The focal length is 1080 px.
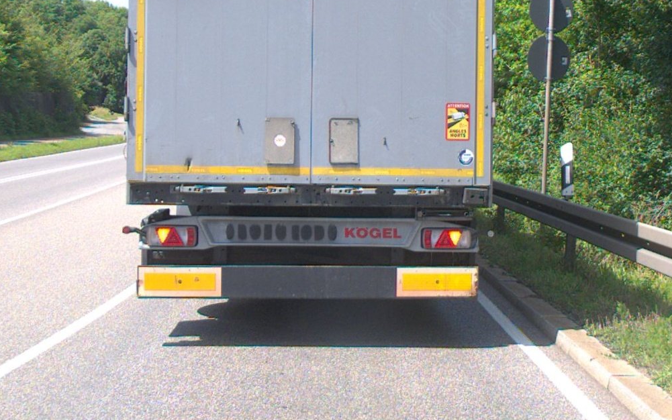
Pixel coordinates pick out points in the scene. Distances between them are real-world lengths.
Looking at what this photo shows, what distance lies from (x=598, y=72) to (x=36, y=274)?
12040 mm

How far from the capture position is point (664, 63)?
1495 cm

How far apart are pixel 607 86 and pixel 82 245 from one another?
1004 cm

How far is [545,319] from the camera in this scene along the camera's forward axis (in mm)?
8530

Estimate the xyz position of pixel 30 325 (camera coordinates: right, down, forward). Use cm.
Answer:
(-234, 84, 846)

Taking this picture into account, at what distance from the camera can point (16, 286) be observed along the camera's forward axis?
10.4m

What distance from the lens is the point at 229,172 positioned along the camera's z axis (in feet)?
24.4

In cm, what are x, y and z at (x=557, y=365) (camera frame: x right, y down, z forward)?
(146, 97, 718)

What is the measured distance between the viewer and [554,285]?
32.4 ft

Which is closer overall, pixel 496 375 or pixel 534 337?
pixel 496 375

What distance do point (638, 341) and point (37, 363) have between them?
13.0 ft

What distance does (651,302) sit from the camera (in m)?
9.16

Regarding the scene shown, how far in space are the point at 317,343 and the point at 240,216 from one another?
1608 mm

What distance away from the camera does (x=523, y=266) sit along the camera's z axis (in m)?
11.0

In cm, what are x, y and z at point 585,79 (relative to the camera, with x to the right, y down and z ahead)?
(453, -225, 1945)

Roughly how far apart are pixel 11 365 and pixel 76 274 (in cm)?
417

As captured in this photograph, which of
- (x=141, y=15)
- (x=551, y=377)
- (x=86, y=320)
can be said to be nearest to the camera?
(x=551, y=377)

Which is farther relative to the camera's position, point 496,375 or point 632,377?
point 496,375

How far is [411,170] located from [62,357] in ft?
8.58

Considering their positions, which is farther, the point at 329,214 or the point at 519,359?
the point at 329,214

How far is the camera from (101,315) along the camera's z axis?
29.4 feet

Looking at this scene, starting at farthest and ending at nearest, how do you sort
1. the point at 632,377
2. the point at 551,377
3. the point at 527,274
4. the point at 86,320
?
the point at 527,274 > the point at 86,320 > the point at 551,377 > the point at 632,377

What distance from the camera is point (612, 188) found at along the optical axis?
49.9ft
